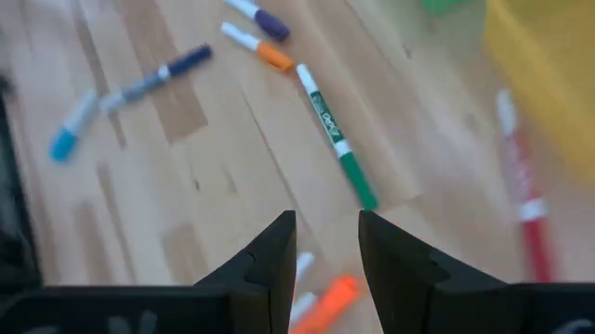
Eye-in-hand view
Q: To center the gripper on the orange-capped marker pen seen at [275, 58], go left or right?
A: left
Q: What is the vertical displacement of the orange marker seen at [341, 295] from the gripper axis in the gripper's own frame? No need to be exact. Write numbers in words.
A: down eleven centimetres
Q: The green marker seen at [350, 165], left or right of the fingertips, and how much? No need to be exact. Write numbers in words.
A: right three centimetres
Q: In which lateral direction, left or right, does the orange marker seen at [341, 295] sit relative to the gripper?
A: right
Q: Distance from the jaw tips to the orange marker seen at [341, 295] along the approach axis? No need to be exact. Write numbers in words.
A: eight centimetres
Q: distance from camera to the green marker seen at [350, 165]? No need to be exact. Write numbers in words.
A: twenty-three centimetres
